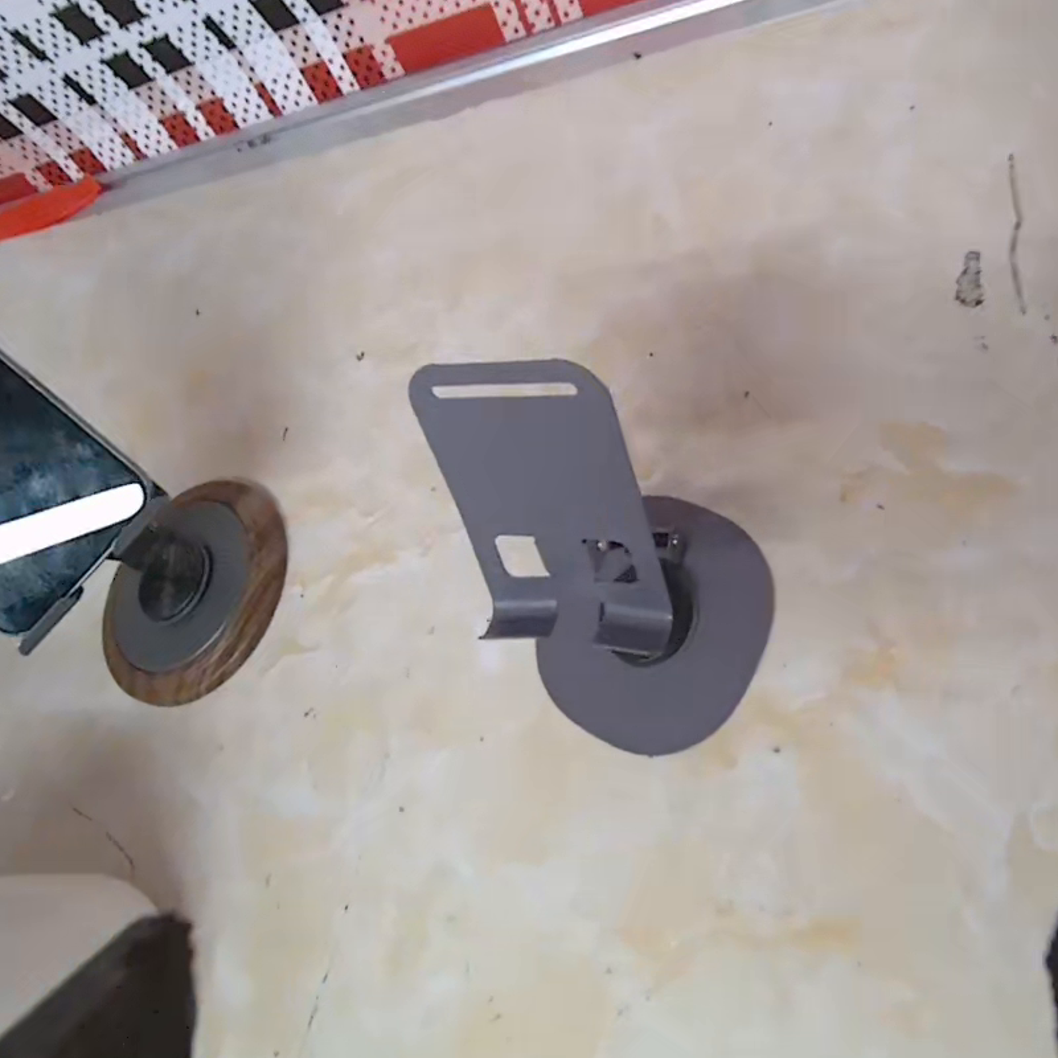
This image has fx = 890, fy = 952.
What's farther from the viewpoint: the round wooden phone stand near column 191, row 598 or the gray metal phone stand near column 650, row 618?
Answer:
The round wooden phone stand
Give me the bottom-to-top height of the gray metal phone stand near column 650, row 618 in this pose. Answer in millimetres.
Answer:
About 115 mm
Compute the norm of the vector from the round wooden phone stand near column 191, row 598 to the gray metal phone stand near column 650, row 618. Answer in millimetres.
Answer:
About 224 mm
